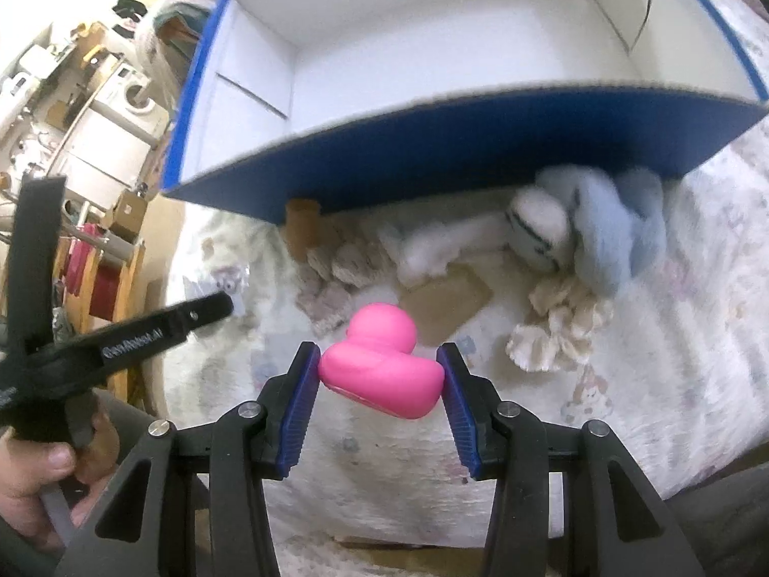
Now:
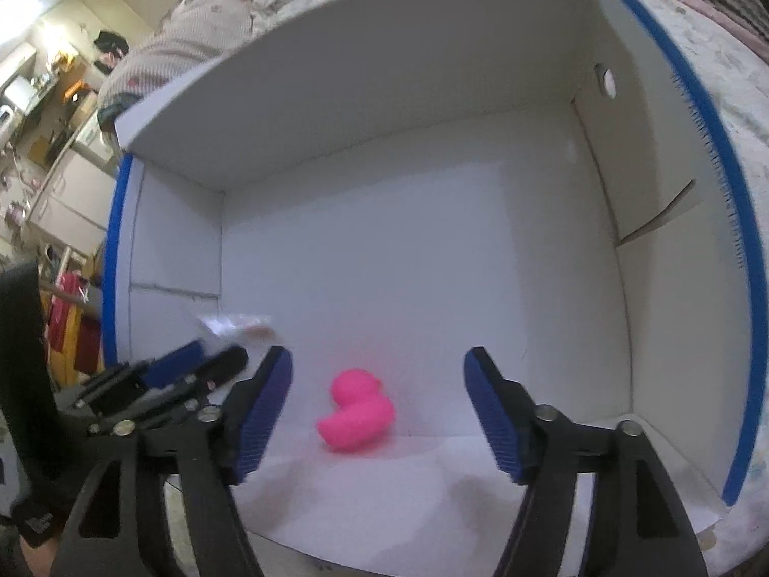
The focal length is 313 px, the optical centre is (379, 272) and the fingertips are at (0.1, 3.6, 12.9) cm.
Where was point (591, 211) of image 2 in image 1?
[605, 37]
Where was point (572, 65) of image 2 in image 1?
out of view
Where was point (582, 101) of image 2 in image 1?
out of view
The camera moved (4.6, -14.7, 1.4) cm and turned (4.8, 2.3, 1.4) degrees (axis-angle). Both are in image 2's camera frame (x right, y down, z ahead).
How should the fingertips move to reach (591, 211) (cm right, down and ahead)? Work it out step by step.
In image 1: (605, 37)
Lens distortion: too large to triangulate
Depth: about 15.7 cm
Right of the camera: about 13.0 cm
Down from the camera: about -3.7 cm
From the fingertips = (right, down, depth) - fingertips = (13.0, -3.7, 15.7) - (0.1, 3.6, 12.9) = (12.9, -7.3, 2.8) cm
Between the fingers? no
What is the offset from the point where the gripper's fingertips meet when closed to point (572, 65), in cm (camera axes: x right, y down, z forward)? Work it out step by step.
In image 1: out of view, so can't triangulate
Depth: about 13.2 cm
Right of the camera: about 11.8 cm
Down from the camera: about -12.7 cm
From the fingertips = (right, down, depth) - fingertips = (11.8, -12.7, 13.2) - (0.1, 3.6, 12.9) = (11.7, -16.3, 0.3) cm
Between the fingers? no
